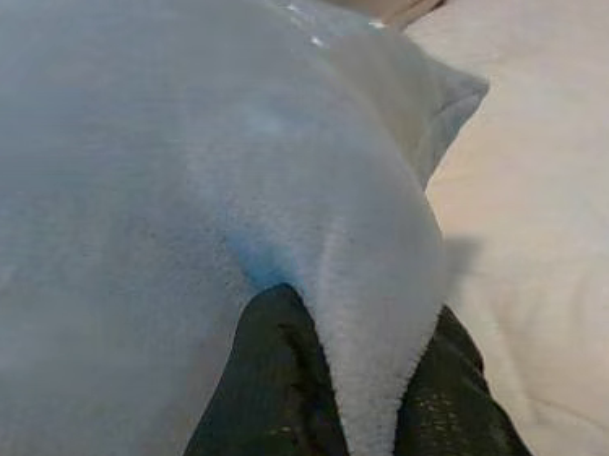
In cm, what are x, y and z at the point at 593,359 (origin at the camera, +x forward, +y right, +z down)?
(33.9, 14.9, 6.8)

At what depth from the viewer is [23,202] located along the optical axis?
0.12 metres

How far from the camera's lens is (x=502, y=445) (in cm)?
6.5

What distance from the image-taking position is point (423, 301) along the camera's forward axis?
8.2 cm

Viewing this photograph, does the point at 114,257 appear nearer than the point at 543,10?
Yes

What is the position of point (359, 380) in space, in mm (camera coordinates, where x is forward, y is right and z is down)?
(71, 6, 17)

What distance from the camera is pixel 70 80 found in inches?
5.24

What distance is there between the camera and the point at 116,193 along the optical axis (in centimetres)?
11.7

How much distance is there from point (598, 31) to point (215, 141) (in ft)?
2.21

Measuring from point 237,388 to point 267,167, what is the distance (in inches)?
1.74

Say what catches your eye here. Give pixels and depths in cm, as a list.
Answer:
- plush (98, 205): 11.6 cm

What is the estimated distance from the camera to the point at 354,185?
0.10 m

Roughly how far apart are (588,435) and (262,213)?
278mm

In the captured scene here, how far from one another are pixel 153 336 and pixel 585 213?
1.266 ft

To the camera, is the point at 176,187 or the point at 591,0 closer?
the point at 176,187

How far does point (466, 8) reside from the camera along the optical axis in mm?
794

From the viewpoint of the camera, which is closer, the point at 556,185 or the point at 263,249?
the point at 263,249

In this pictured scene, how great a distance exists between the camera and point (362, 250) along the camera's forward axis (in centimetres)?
8.6
